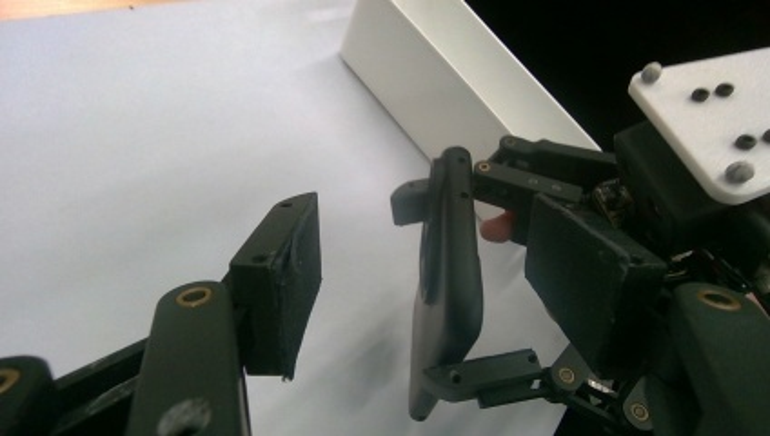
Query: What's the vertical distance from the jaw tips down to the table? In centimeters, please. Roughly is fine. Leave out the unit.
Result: 19
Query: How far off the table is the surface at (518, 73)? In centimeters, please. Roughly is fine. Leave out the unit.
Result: 9
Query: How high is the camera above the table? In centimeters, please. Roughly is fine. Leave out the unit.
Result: 27
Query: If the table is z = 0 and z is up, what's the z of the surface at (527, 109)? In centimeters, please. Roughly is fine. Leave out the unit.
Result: 7
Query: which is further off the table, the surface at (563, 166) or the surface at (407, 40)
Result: surface at (563, 166)
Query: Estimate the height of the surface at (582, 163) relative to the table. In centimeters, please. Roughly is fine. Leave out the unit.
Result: 18
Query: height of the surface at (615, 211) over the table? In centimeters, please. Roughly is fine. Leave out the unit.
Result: 19
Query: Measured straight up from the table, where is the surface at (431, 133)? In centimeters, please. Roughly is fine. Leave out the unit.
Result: 3
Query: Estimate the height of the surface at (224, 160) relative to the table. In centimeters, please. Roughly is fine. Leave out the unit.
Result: 0
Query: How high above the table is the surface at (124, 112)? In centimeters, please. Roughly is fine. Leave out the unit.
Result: 0
